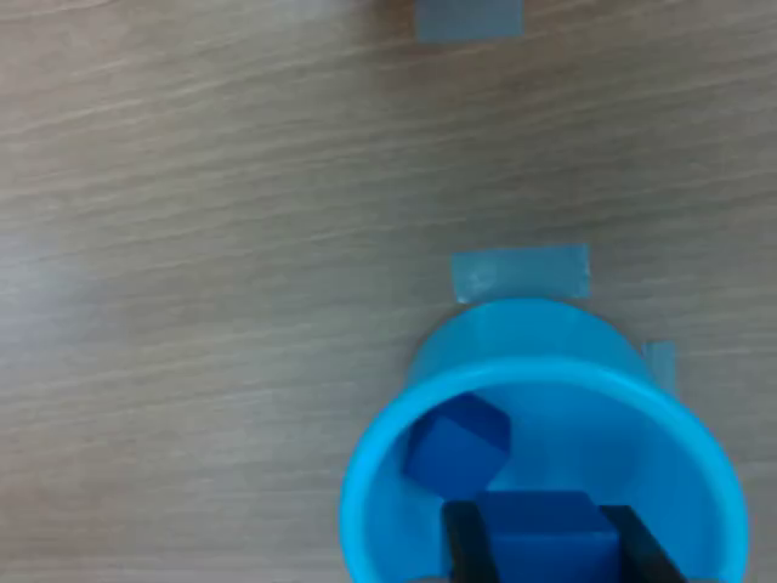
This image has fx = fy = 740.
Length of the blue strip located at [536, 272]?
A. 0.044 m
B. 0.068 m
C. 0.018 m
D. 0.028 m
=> A
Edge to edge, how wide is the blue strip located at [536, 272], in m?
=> 0.015 m
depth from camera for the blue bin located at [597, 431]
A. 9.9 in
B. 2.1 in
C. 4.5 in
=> A
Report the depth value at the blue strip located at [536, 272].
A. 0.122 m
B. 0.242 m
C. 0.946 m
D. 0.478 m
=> B
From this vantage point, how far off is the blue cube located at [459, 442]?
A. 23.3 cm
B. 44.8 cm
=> A
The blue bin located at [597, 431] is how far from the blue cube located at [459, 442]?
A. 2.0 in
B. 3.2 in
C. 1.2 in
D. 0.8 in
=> A
